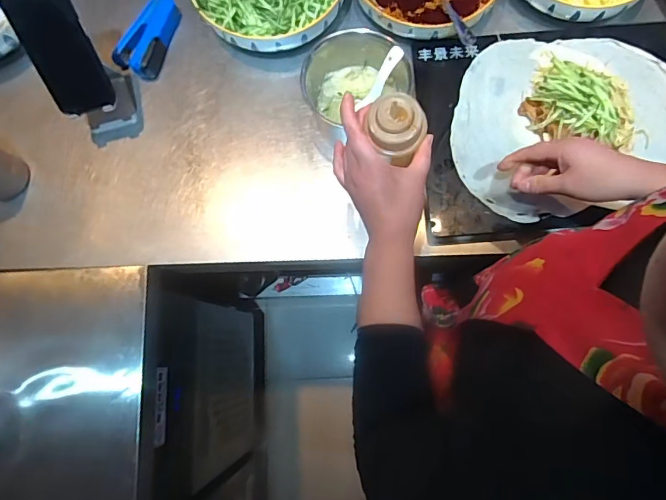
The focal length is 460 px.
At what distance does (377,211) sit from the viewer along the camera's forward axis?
1.516 ft

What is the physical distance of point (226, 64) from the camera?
28.06 inches

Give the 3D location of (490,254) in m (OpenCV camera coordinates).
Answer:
(0.219, 0.007, 0.625)

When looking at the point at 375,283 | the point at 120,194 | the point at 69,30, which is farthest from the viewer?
the point at 120,194

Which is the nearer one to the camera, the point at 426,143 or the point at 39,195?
the point at 426,143

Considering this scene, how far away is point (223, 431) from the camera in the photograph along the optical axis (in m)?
0.99

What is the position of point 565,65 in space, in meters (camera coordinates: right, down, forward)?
(0.319, -0.253, 0.612)

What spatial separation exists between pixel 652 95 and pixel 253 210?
58.7cm

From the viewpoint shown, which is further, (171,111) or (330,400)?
(330,400)

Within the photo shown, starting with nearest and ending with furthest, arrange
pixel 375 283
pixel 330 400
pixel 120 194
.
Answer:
1. pixel 375 283
2. pixel 120 194
3. pixel 330 400

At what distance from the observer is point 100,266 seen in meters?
0.65

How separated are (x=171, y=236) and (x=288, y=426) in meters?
0.84

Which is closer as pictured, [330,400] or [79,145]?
[79,145]

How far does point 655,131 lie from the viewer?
612mm

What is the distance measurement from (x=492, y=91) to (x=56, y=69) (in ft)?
1.90

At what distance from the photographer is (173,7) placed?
718mm

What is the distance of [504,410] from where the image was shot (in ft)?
1.38

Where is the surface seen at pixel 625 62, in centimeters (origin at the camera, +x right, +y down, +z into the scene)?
(41.9, -26.9, 63.3)

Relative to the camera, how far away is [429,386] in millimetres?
434

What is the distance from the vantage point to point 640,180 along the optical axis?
1.453 ft

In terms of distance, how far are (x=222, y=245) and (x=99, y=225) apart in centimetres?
17.9

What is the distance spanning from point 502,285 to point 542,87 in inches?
17.10

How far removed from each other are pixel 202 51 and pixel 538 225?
21.90 inches
